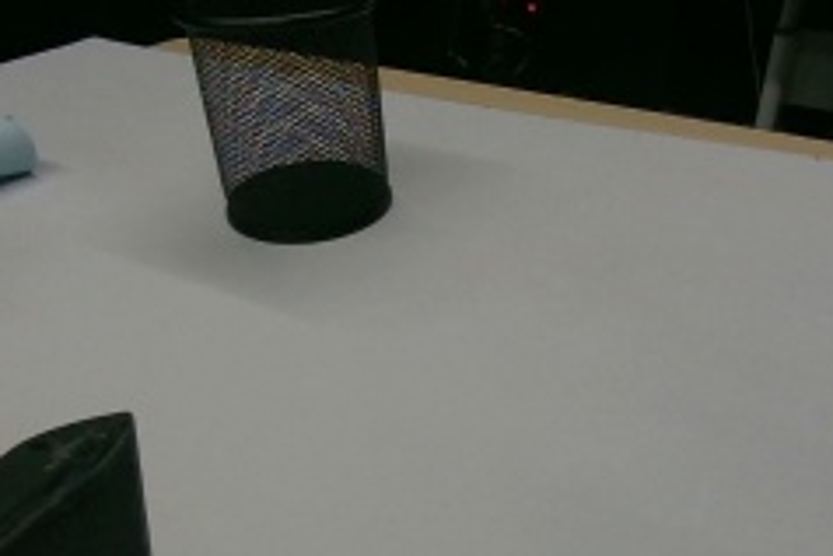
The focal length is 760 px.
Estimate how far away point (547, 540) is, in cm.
21.4
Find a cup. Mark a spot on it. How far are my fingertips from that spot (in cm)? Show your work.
Where the fingertips would meet: at (506, 434), depth ≈ 11.2 cm
Cup: at (292, 113), depth ≈ 31.8 cm
Forward = object depth - fingertip depth = 31.8 - 11.2 = 20.6 cm
Right of the fingertips ≈ -7.3 cm
Down from the fingertips ≈ -12.2 cm
Distance = √(forward² + right² + down²) = √(20.6² + (-7.3)² + (-12.2)²) = 25.0 cm
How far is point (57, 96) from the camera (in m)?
0.537
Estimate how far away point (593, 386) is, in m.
0.266
